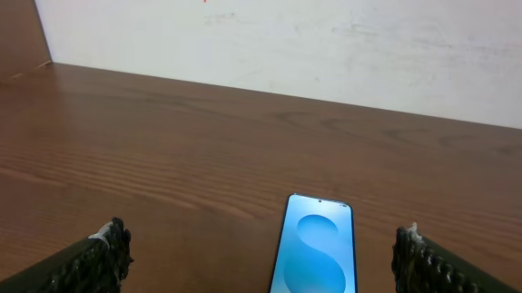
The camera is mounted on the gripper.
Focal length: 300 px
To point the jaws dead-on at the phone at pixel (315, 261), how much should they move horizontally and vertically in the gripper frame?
4.8 centimetres right; 15.0 centimetres down.

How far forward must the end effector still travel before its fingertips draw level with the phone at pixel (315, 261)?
12.8 centimetres.

